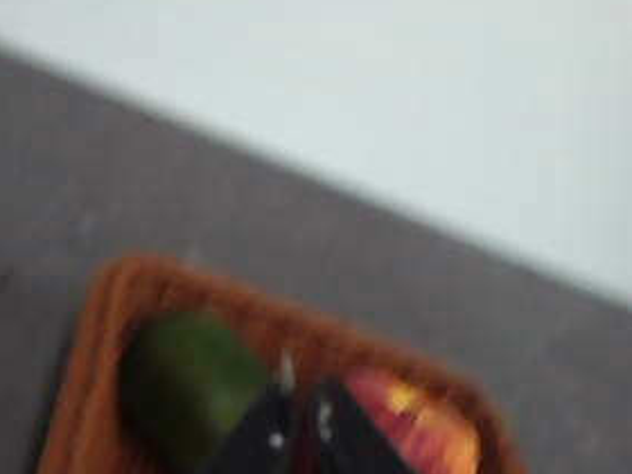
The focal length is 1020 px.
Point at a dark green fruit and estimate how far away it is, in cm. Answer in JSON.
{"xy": [192, 387], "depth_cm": 39.7}
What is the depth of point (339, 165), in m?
0.791
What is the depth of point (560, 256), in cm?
83.9
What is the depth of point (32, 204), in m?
0.570
